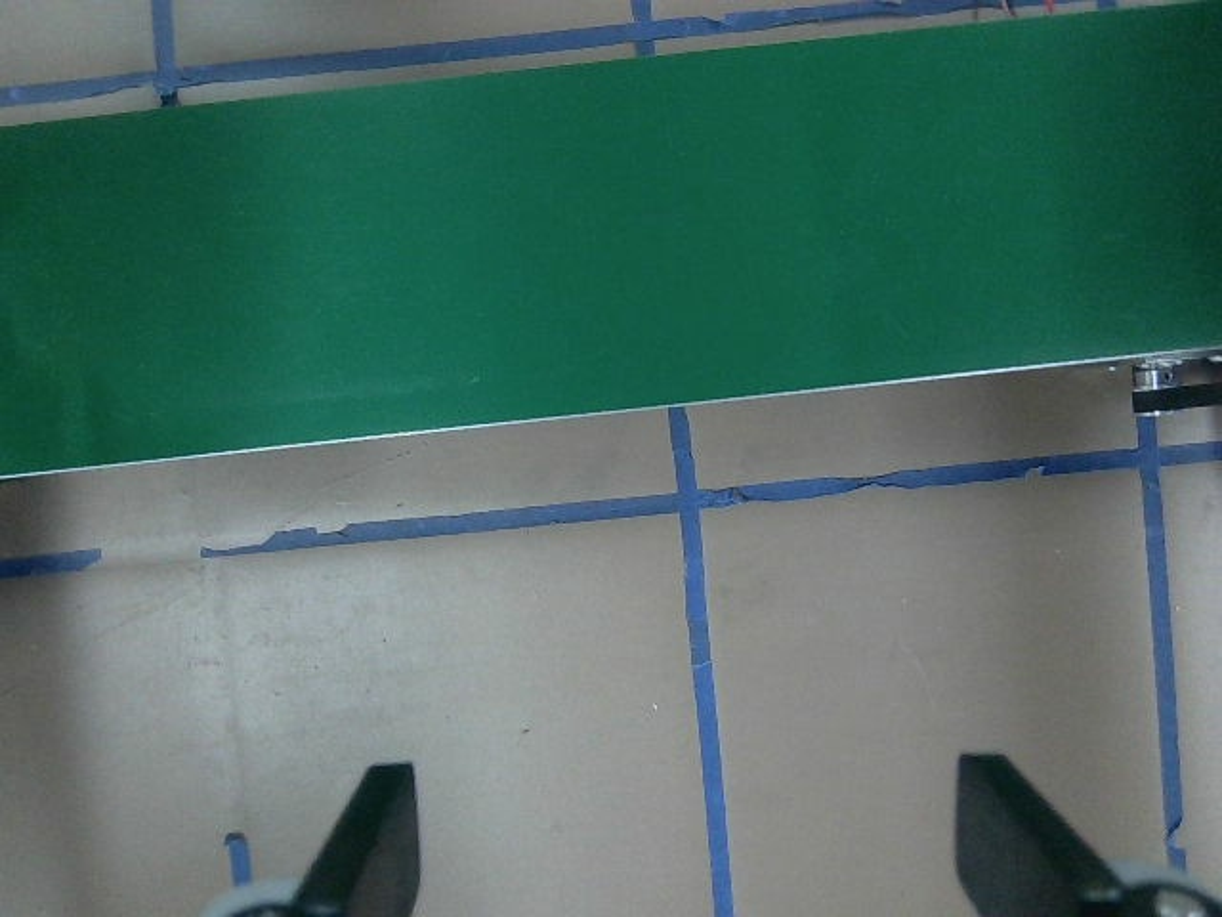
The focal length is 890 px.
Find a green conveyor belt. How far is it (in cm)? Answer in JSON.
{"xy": [936, 201], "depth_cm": 38.1}
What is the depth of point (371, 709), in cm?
45.7
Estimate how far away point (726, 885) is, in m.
0.462
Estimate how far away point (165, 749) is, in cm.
45.7
